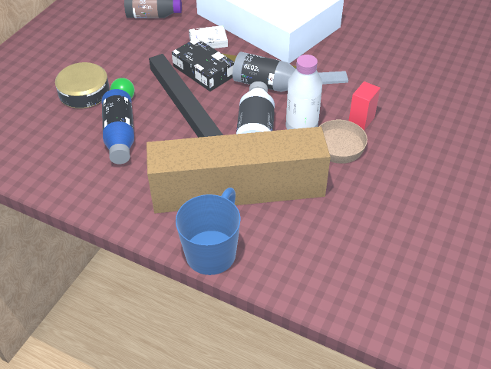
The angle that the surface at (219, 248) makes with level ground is 85 deg.
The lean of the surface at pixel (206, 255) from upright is 6 deg.
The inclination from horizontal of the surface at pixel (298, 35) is 90 deg.
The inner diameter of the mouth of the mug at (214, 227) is 3 inches.
